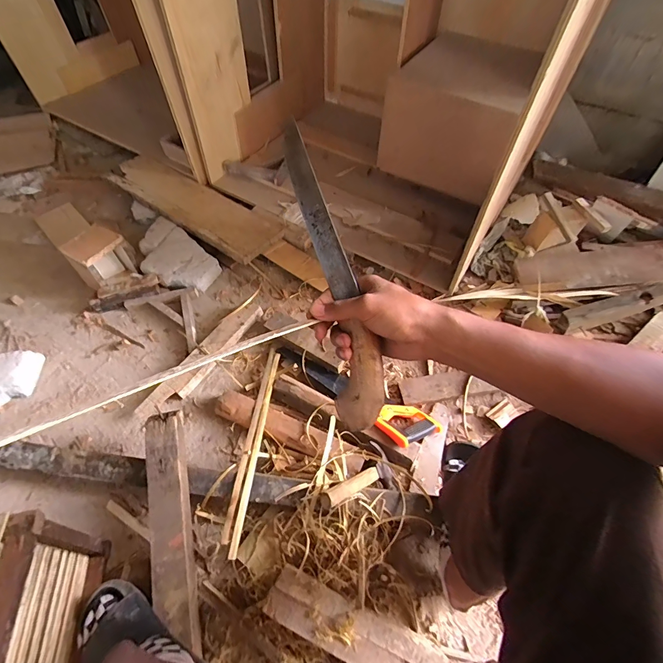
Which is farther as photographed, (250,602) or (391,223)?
(391,223)

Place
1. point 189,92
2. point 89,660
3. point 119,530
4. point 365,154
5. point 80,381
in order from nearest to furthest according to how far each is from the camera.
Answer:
1. point 89,660
2. point 119,530
3. point 80,381
4. point 189,92
5. point 365,154

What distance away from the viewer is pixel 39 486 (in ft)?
2.619

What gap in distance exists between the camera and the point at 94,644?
578mm

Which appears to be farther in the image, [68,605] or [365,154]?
[365,154]

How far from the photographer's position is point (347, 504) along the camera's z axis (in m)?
0.715

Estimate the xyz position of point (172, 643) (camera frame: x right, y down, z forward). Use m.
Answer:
(-0.252, 0.495, 0.576)

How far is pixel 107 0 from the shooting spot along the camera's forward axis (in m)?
1.492

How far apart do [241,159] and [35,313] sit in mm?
828

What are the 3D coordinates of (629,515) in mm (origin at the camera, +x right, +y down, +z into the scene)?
(275, 170, 336)

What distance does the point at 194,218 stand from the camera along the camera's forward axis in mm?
1171

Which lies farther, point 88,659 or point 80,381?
point 80,381

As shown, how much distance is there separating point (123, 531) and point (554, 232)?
131.2 cm

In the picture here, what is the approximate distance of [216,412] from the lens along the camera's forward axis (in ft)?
2.835

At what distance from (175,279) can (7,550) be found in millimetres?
725

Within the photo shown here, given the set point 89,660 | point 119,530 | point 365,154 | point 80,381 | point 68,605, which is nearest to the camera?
point 89,660

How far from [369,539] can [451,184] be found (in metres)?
1.026

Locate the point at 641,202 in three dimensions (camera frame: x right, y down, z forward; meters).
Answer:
(0.953, -0.398, 1.118)

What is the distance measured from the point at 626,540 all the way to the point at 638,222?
1.138 m

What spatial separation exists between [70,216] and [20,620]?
46.72 inches

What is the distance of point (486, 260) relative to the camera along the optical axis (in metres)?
1.125

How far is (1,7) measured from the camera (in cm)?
130.7

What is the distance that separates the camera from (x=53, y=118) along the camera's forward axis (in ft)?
5.033
